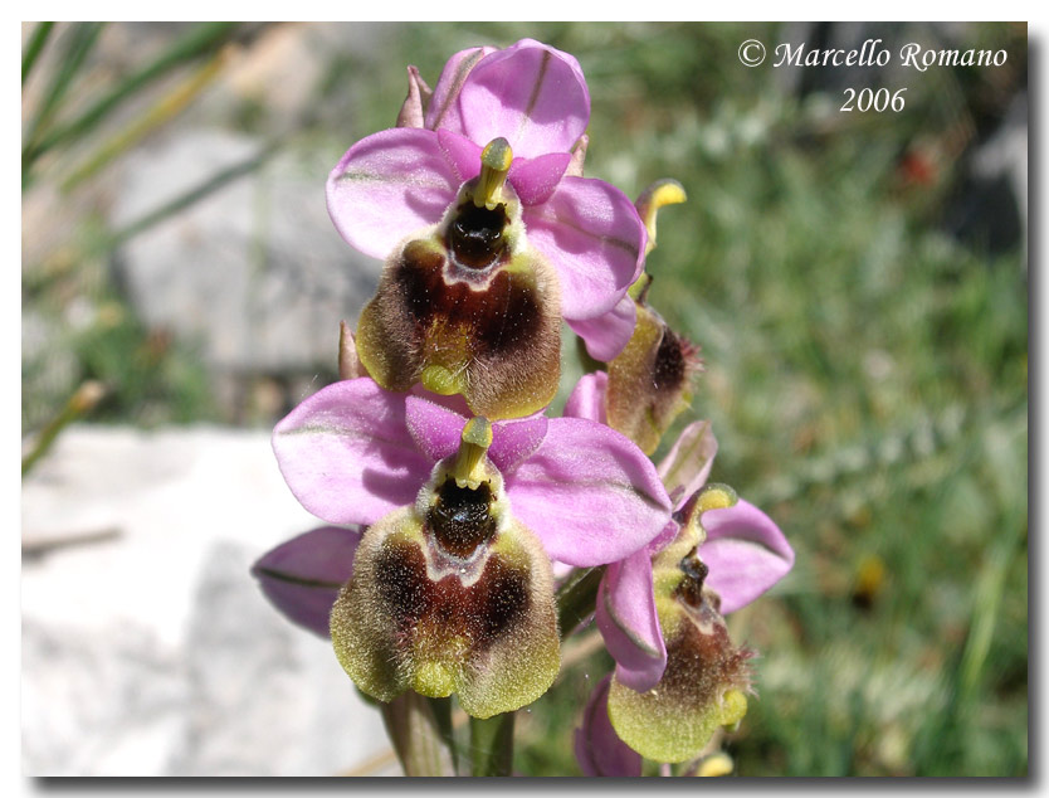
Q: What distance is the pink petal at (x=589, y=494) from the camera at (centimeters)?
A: 9.3 cm
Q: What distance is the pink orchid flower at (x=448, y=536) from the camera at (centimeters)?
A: 9.2 cm
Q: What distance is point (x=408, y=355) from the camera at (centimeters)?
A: 9.2 cm
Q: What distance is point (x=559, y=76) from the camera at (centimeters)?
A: 9.4 cm
